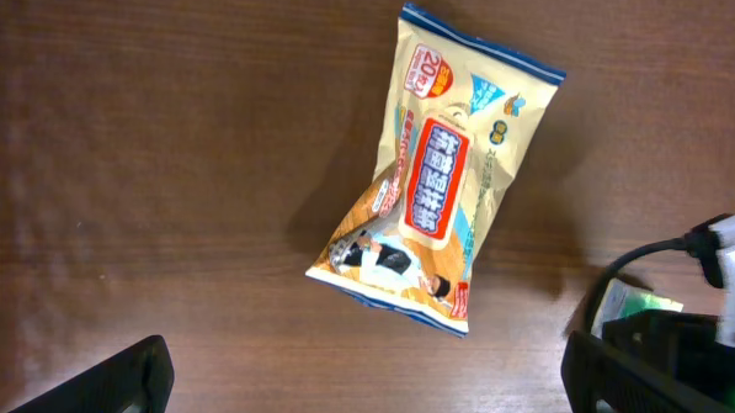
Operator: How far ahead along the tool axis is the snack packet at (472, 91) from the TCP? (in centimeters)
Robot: 24.3 cm.
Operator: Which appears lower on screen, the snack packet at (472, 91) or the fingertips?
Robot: The fingertips.
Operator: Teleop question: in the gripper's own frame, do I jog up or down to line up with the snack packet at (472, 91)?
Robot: Up.
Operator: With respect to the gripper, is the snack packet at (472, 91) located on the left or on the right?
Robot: Right.
